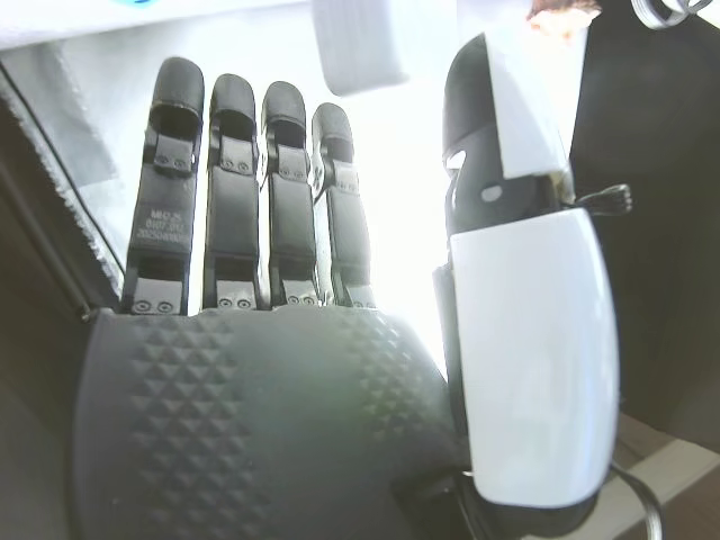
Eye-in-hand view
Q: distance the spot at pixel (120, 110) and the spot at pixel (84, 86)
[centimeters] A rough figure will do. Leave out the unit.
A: 4
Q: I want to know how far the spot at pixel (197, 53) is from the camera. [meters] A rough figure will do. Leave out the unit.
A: 0.37
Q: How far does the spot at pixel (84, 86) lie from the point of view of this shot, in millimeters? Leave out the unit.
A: 356
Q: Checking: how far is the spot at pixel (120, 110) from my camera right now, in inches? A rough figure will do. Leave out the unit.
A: 15
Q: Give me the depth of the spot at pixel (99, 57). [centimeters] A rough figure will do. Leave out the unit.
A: 35
